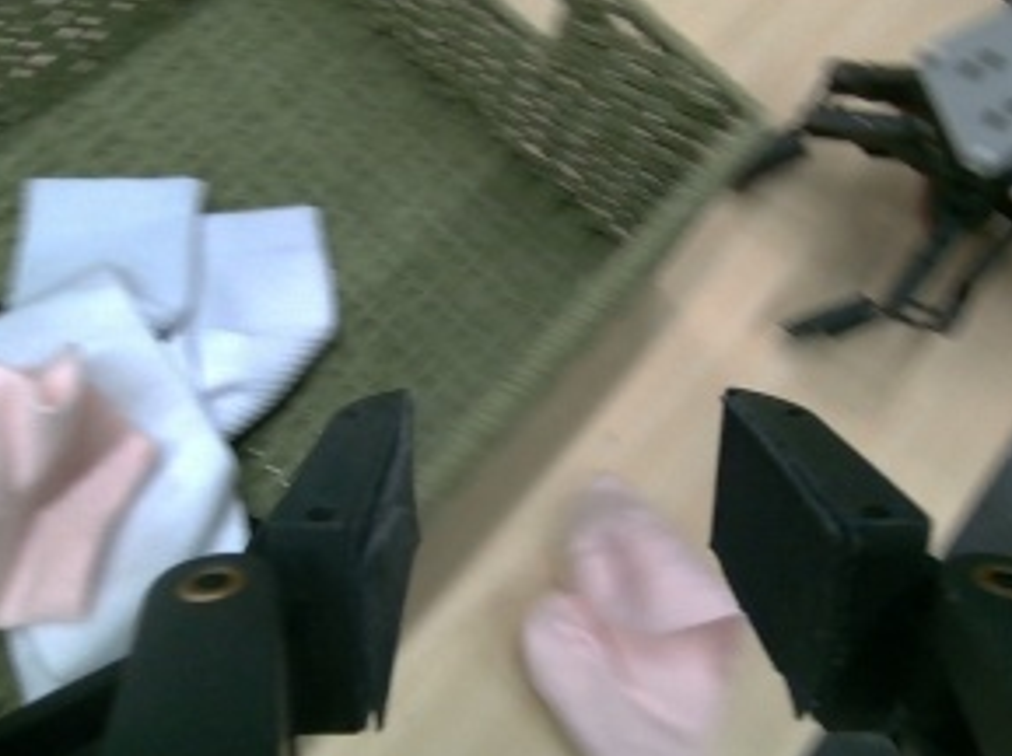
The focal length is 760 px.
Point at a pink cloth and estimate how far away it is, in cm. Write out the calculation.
Location: (635, 635)
Edge pixels: (585, 755), (685, 542)
Size in the image = sqrt((685 - 585)^2 + (755 - 542)^2) = 235 px
True size ≈ 9.2 cm
Distance from the camera = focal length * true size / size in the image = 760 * 9.2 / 235 = 29.8 cm
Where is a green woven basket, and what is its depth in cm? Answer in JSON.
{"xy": [513, 155], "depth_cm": 36.5}
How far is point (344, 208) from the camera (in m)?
0.342
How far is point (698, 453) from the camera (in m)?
0.343
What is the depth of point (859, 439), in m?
0.361
